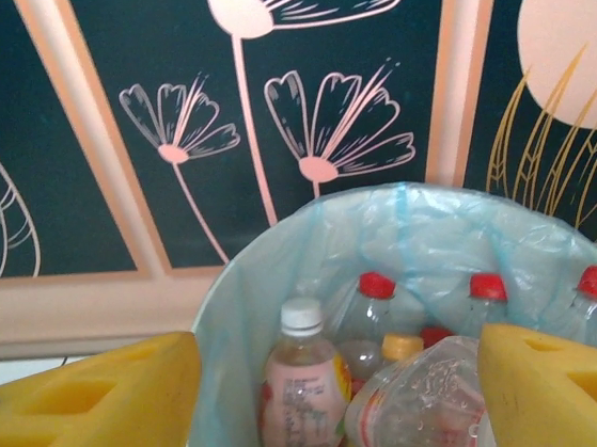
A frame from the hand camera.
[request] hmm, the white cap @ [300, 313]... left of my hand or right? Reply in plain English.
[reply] To line up with the white cap @ [300, 313], the gripper must shift left.
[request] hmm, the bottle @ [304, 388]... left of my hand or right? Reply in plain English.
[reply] To line up with the bottle @ [304, 388], the gripper must shift left.
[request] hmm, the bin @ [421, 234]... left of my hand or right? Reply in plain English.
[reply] To line up with the bin @ [421, 234], the gripper must shift right.
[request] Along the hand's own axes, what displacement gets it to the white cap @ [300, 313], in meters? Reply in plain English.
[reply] The TCP reaches the white cap @ [300, 313] after a tool-frame translation of 0.022 meters to the left, 0.142 meters down and 0.169 meters forward.
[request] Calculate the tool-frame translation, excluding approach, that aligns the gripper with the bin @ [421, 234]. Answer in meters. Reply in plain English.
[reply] The alignment correction needed for the bin @ [421, 234] in the gripper frame is 0.071 meters to the right and 0.103 meters down.
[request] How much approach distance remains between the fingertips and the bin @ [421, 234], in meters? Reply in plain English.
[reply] For the fingertips to be even with the bin @ [421, 234], the arm must advance 0.216 meters.
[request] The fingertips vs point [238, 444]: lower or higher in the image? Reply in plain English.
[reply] The fingertips are higher in the image.
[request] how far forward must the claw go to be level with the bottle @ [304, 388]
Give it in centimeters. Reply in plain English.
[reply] For the fingertips to be even with the bottle @ [304, 388], the arm must advance 13.1 centimeters.
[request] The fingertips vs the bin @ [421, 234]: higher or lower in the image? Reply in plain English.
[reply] In the image, the fingertips appear lower than the bin @ [421, 234].
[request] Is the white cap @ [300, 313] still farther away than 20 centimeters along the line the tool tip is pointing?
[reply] No.
